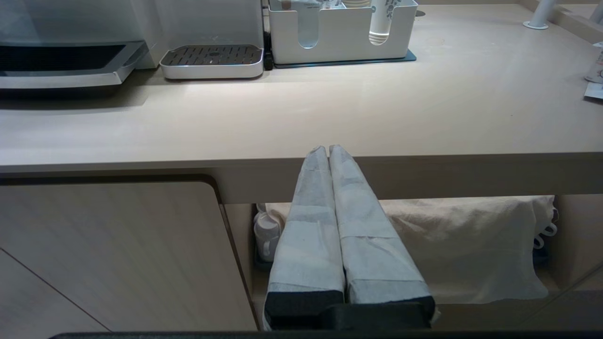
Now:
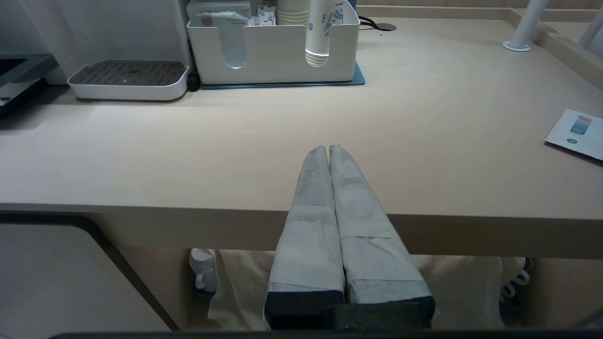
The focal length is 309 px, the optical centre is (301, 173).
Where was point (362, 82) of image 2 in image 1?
[414, 58]
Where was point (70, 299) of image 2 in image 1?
[166, 263]
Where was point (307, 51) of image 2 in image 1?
[370, 31]
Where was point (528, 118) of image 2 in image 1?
[563, 81]
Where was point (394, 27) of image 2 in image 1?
[423, 13]
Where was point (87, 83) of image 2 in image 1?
[178, 64]
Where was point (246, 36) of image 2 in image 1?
[319, 19]
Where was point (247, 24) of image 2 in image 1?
[321, 8]
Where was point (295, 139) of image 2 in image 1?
[375, 104]
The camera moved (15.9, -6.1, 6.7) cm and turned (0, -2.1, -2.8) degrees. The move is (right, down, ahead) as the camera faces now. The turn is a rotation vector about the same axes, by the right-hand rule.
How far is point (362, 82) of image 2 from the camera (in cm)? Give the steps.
Match in image 1: (414, 58)
Lens distortion: small
With the camera's turn undone = (414, 58) rotated by (0, 2.1, 2.8) degrees = (433, 62)
Shift in x = 433 - 362 = 71 px
Pixels from centre = 433 - 301 = 132 px
Depth = (focal length * move right - pixels from centre * move ahead) / shift = (309 * 15.9 - 132 * 6.7) / 71 = (4913.1 - 884.4) / 71 = 4028.7 / 71 = 56.7 cm
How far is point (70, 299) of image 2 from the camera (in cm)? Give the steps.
Match in image 1: (166, 263)
Lens distortion: small
With the camera's turn undone = (166, 263) rotated by (0, 2.1, 2.8) degrees = (175, 255)
Shift in x = 175 - 70 = 105 px
Pixels from centre = 175 - 301 = -126 px
Depth = (focal length * move right - pixels from centre * move ahead) / shift = (309 * 15.9 - (-126) * 6.7) / 105 = (4913.1 - (-844.2)) / 105 = 5757.3 / 105 = 54.8 cm
